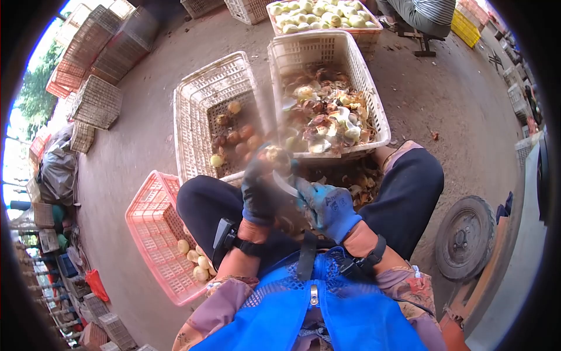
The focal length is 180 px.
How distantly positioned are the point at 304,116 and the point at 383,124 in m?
0.25

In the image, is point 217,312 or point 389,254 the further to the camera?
point 389,254

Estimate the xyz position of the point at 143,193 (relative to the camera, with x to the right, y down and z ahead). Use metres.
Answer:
(-0.585, 0.062, 0.623)

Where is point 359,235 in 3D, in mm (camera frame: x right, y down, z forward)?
(149, 102, 292)

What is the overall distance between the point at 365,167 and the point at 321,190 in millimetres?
484

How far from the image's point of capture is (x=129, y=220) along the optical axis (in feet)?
2.02

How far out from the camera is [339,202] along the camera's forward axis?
30.0cm

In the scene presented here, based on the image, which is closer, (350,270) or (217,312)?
(217,312)

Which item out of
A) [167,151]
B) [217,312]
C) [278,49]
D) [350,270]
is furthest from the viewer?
[167,151]

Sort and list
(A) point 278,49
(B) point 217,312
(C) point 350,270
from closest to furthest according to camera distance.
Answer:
(B) point 217,312 → (C) point 350,270 → (A) point 278,49

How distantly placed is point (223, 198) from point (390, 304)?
385 millimetres

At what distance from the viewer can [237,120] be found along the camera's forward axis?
83.5 cm

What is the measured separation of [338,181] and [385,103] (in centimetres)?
46.1

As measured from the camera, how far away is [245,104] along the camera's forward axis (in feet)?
2.76

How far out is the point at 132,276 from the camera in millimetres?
809

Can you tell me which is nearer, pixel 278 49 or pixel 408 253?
pixel 408 253

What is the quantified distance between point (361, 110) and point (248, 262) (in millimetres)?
550

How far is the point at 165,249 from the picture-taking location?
0.72m

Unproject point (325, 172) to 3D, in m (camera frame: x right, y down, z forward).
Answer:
(0.211, -0.027, 0.767)

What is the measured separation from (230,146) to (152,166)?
22.99 inches

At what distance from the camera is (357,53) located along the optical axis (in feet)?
1.58

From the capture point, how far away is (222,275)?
335mm

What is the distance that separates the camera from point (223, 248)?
0.35 meters
